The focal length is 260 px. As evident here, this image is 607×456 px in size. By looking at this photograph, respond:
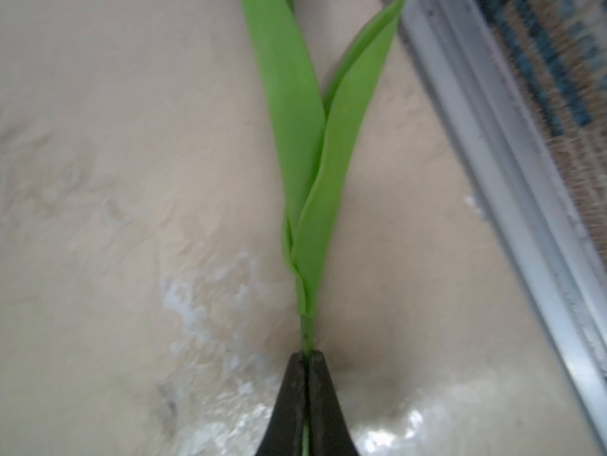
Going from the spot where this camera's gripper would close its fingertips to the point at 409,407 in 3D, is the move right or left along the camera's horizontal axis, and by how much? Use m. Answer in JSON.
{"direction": "right", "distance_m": 0.041}

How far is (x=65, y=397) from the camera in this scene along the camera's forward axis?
0.361 ft

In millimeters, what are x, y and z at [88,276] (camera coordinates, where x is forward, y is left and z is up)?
(109, 91, -19)

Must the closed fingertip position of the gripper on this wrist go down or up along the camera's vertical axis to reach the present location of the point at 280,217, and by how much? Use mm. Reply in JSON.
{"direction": "up", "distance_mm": 53}

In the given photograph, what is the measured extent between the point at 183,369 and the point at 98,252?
2.28 inches

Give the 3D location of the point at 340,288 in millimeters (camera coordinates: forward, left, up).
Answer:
(99, -14, -22)

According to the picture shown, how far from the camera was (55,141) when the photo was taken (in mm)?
112

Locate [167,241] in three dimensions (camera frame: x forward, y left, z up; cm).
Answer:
(10.6, 5.5, -0.5)

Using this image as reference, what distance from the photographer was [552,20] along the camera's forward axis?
4.15 inches

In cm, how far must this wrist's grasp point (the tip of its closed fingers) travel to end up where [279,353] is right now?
1.2

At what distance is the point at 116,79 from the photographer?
109mm

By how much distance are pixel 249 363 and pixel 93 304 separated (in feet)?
0.231

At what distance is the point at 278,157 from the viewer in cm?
9.7

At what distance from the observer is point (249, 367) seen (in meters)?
0.103

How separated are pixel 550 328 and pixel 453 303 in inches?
1.56

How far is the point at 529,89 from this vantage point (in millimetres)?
112

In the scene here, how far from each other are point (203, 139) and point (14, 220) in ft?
0.302

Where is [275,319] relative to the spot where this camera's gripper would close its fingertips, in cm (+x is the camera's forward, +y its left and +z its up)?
(0.6, 1.1, 1.6)

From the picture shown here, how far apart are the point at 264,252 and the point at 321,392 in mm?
49

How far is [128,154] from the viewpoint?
0.354ft

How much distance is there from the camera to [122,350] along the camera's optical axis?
10.8cm

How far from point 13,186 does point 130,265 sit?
0.210 ft
